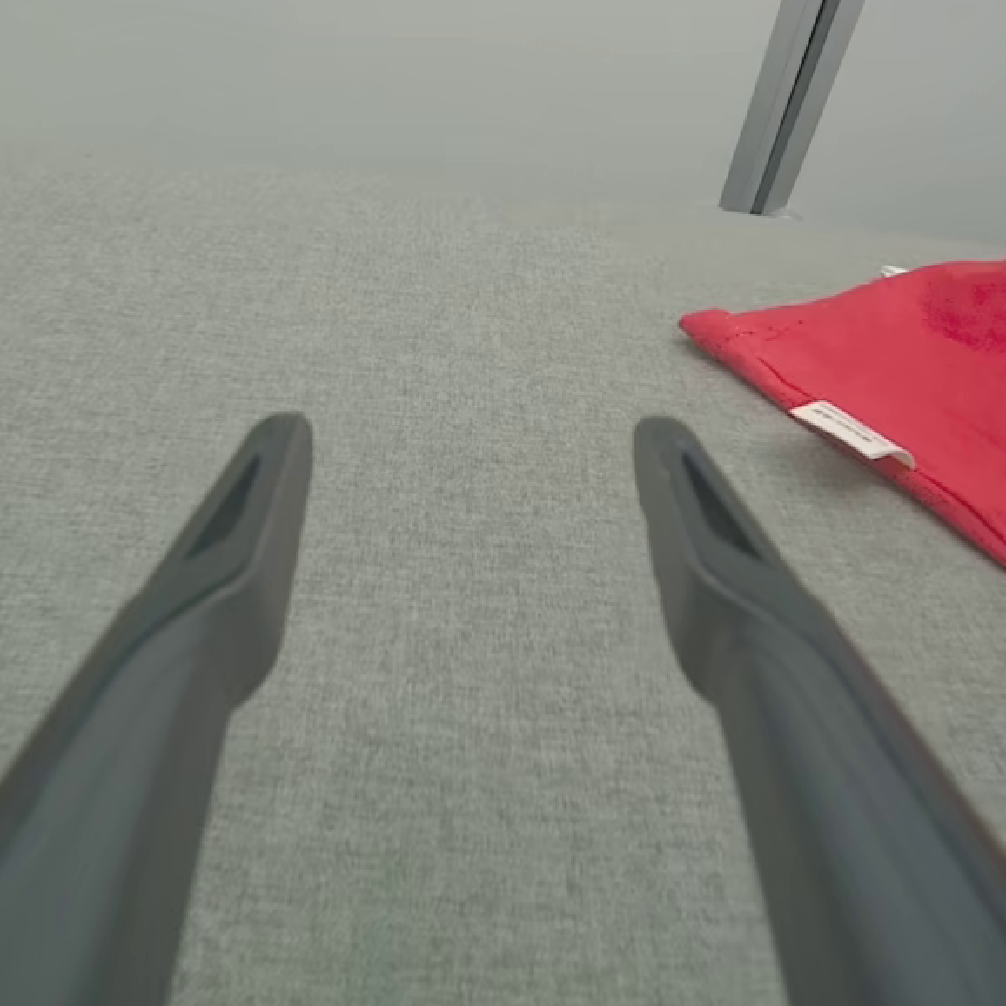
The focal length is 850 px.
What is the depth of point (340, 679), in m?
0.178
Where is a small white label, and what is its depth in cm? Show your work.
Location: (815, 413)
Edge pixels: (802, 405), (915, 467)
Size in pixels = sqrt((915 - 802)^2 + (467 - 405)^2) = 129 px
Physical size: about 3.5 cm
Distance = focal length * physical size / size in pixels = 850 * 3.5 / 129 = 23.1 cm
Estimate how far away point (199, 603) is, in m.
0.075
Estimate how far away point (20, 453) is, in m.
0.219
